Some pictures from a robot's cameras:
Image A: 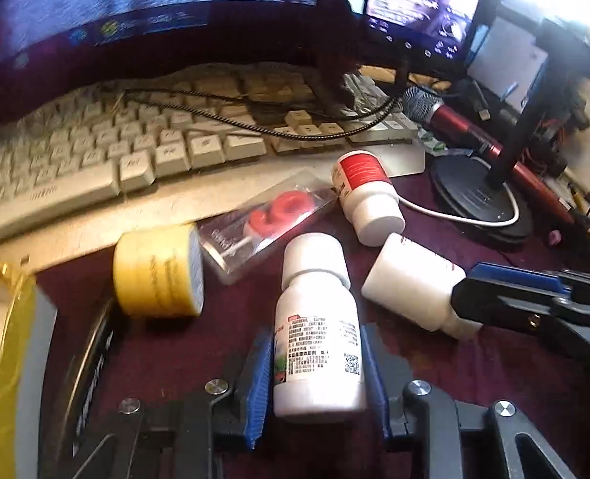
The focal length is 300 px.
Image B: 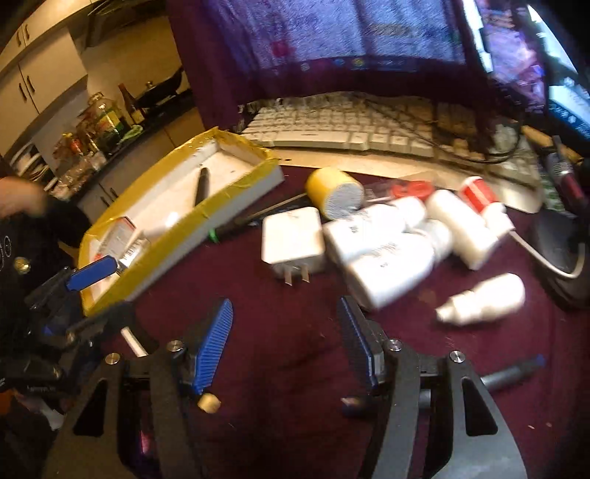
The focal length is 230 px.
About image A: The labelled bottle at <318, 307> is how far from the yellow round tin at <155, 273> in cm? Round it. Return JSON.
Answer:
{"estimate_cm": 7}
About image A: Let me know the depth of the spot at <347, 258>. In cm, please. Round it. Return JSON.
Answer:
{"estimate_cm": 17}
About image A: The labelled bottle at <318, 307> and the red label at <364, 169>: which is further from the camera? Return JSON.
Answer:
{"estimate": "red label"}
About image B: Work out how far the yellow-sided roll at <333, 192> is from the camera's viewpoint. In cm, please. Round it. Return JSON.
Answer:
{"estimate_cm": 17}
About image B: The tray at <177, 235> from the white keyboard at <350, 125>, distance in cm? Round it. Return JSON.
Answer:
{"estimate_cm": 24}
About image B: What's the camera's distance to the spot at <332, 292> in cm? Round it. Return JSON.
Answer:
{"estimate_cm": 16}
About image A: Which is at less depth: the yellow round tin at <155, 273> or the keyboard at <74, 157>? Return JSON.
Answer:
{"estimate": "yellow round tin"}
